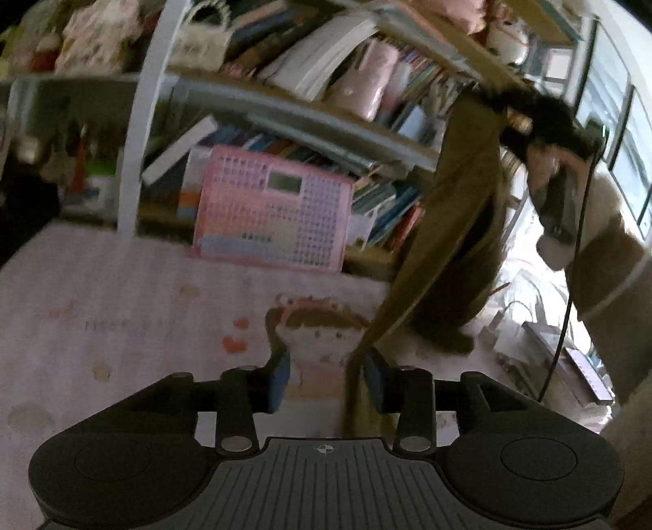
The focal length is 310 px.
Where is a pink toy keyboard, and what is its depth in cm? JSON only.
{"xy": [273, 212], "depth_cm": 55.7}
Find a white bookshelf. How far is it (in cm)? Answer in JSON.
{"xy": [253, 102], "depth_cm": 54.7}
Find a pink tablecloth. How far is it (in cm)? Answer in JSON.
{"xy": [122, 309], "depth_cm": 33.0}
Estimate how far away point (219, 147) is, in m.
0.496
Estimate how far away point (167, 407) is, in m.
0.073
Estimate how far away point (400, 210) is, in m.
0.716
